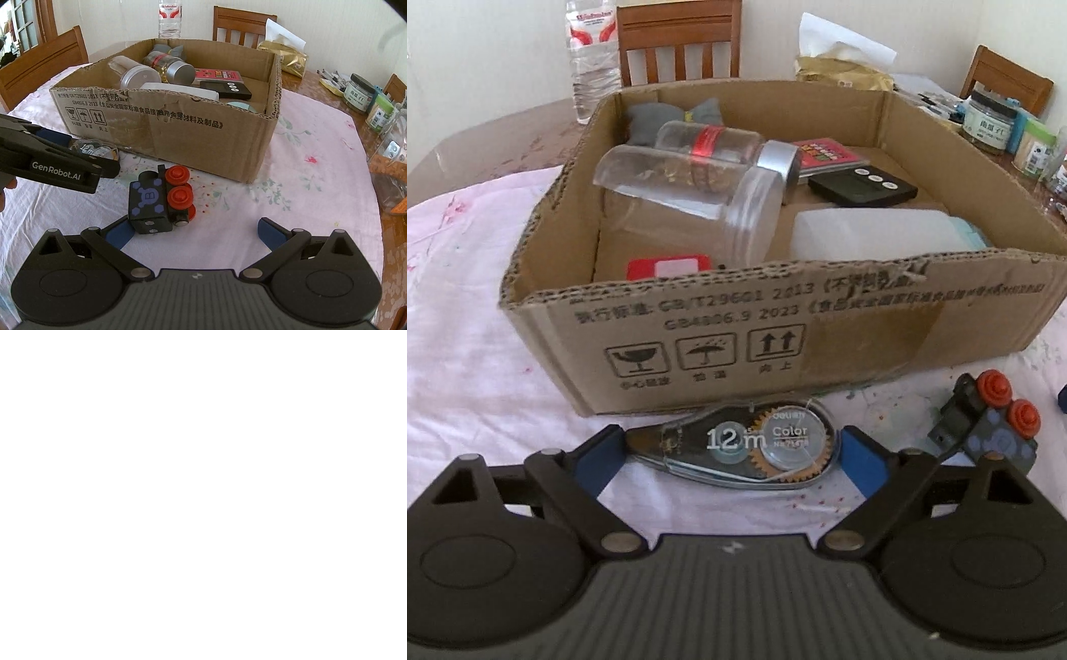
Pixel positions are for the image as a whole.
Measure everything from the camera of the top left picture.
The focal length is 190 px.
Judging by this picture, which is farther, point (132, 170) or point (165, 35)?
point (165, 35)

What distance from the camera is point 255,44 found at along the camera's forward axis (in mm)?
930

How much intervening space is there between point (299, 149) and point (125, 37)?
160.0cm

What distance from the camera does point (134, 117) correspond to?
0.499 feet

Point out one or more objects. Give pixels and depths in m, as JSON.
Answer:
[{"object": "toy train", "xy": [160, 201], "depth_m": 0.132}]

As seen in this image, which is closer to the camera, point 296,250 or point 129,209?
point 296,250

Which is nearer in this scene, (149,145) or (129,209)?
(129,209)

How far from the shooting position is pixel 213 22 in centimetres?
88.1

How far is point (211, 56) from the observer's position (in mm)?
303

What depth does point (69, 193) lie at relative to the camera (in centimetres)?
16.4

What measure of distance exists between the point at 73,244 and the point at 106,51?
699mm

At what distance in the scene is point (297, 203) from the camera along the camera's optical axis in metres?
0.162

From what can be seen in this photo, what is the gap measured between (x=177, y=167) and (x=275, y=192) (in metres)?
0.095

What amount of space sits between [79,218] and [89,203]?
1.7 centimetres

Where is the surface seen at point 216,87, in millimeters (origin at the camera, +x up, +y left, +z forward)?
(122, -28, 245)

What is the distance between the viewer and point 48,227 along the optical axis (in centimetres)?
13.7

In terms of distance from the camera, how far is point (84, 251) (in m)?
0.075

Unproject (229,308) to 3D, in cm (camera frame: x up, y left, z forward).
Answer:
(-3.6, -0.9, 4.1)
